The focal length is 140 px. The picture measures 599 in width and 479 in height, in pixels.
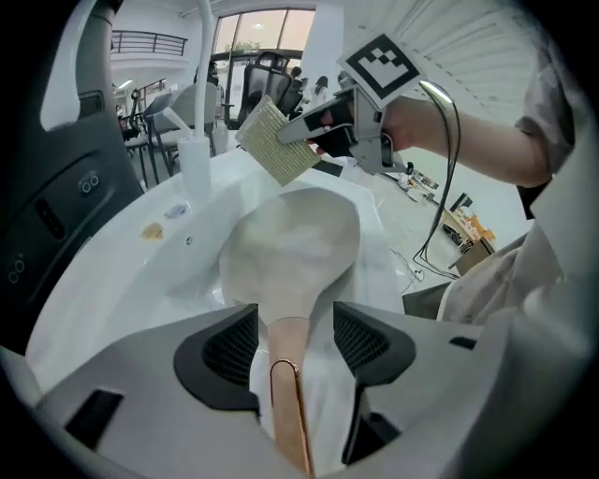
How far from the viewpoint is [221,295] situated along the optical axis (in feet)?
0.84

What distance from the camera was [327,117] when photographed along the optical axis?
5.40 inches

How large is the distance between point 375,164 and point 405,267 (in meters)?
2.00

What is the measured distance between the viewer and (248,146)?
206 mm

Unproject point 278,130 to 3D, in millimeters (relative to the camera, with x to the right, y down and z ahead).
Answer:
(-29, -157, 179)

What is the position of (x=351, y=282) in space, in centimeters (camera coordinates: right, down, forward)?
(8.2, 7.0, 20.4)

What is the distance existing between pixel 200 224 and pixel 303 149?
0.22 metres

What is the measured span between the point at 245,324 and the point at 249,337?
0.01m

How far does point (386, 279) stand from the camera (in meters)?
0.20

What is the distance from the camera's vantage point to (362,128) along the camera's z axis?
0.12 metres

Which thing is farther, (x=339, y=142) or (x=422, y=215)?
(x=422, y=215)

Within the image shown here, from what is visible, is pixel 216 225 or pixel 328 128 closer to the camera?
pixel 328 128

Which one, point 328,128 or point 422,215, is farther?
point 422,215

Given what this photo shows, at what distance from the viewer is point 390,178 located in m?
3.45

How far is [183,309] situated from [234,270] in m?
0.14

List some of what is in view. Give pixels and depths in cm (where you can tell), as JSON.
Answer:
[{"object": "pan", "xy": [290, 247]}, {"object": "scrubber", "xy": [276, 144], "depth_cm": 19.8}]

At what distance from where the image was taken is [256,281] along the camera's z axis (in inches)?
12.06

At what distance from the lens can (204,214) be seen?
238 mm
